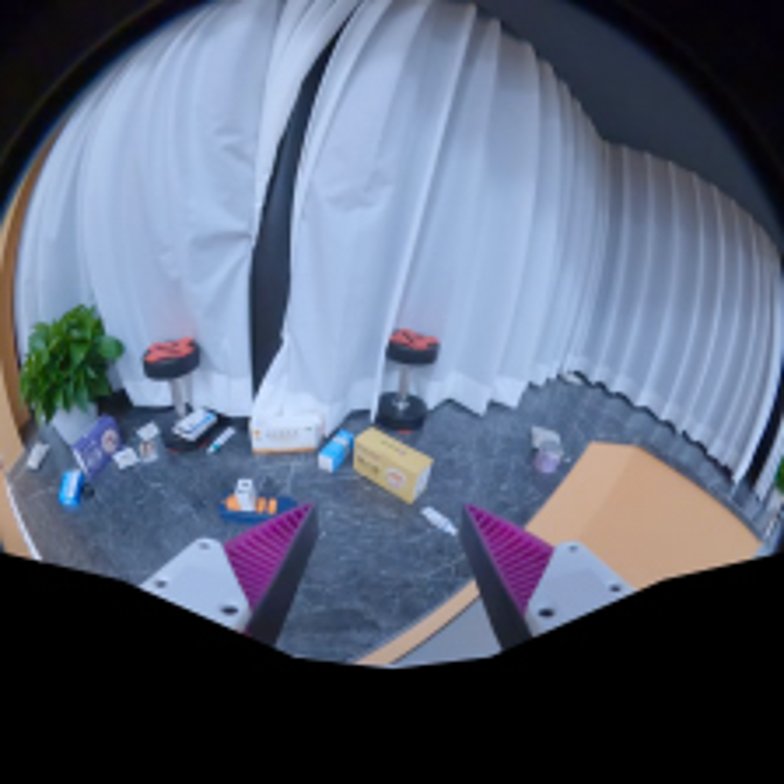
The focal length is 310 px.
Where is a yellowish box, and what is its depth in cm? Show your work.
Position in the image: (383, 460)
Edges: (356, 448), (425, 482)
Span in pixels = √((425 - 356)² + (482 - 448)²) = 77 px
Real span ≈ 17.6 cm
Depth = focal length × real span / span in pixels = 310 × 17.6 / 77 = 70.9 cm
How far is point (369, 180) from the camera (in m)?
0.504
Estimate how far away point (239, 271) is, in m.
0.576
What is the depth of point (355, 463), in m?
0.727
